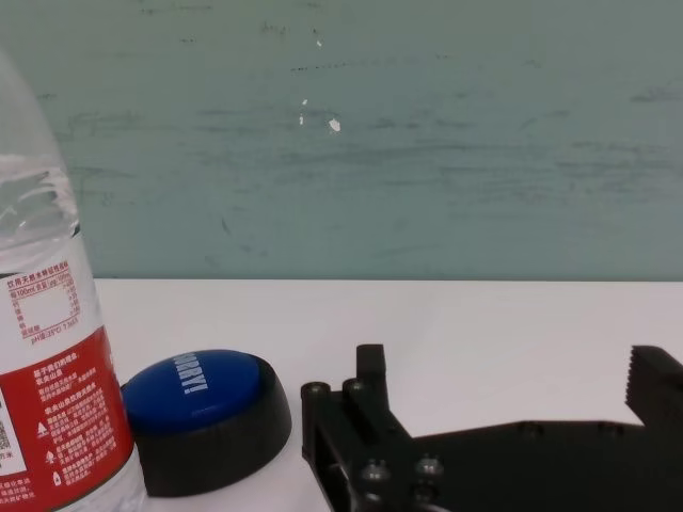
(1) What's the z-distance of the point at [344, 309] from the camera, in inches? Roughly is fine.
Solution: The point at [344, 309] sits about 18 in away.
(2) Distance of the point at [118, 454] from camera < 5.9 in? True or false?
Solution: false
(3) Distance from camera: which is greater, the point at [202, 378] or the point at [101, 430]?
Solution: Farther: the point at [202, 378]
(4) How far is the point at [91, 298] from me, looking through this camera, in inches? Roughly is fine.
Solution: Approximately 9 in.
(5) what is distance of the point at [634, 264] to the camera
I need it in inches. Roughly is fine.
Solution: Its depth is about 18 in.
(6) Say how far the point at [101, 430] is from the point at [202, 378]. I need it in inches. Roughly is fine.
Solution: The distance is about 3 in.
